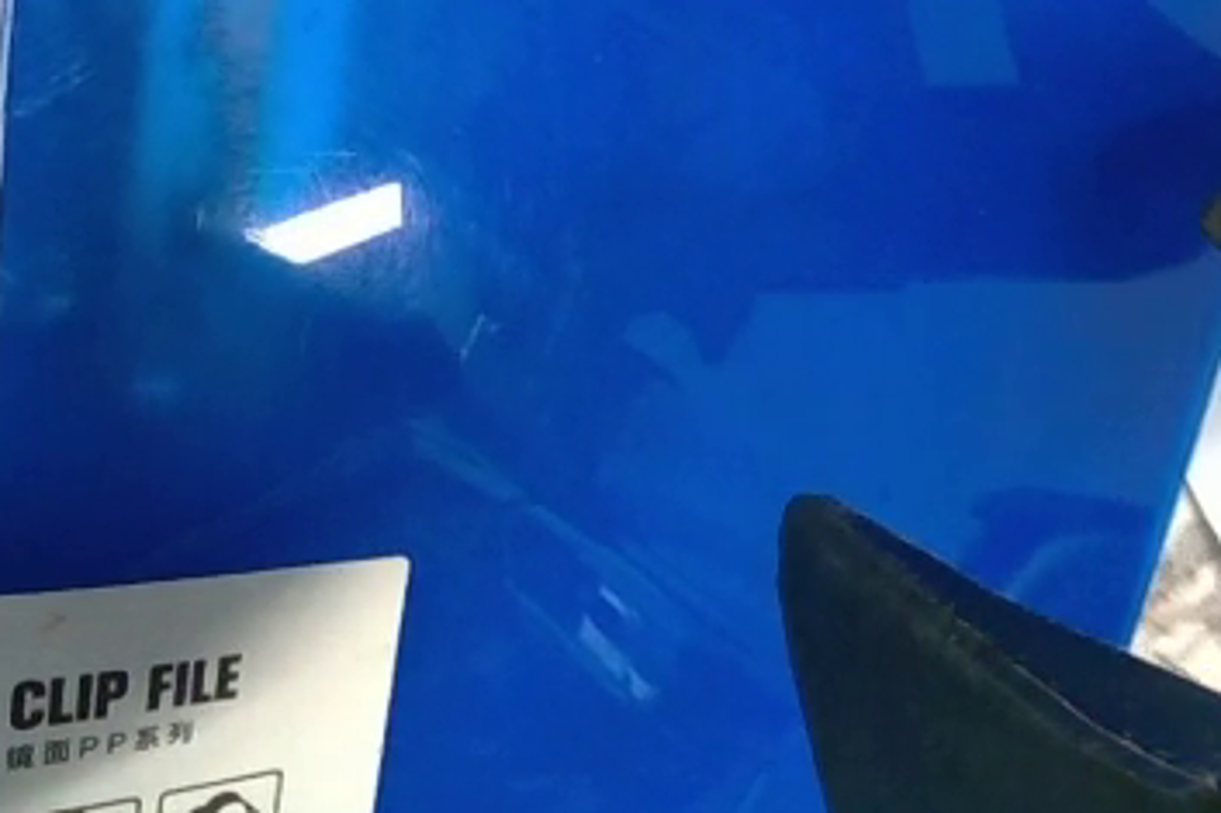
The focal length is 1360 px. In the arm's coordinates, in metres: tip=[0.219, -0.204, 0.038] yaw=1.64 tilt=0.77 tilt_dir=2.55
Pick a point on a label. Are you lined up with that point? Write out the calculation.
Label: pixel (167, 738)
Spot straight below the gripper: (296, 468)
Error right in the image ≈ -0.019 m
Error up in the image ≈ -0.031 m
Image right, in the arm's axes = (cos(yaw), sin(yaw)) = (cos(1.64), sin(1.64)) = (-0.069, 0.998)
Image up, in the arm's axes = (-sin(yaw), cos(yaw)) = (-0.998, -0.069)
Move = error right × image right + error up × image up = -0.019 × (-0.069, 0.998) + (-0.031) × (-0.998, -0.069) = (0.032, -0.017) m
Target = tip + move = (0.219, -0.204) + (0.032, -0.017) = (0.251, -0.221) m
Length of the move = √(0.032² + (-0.017)²) = 0.036 m
Lined up (within 0.02 m)? 0.036 ≥ 0.02, so no
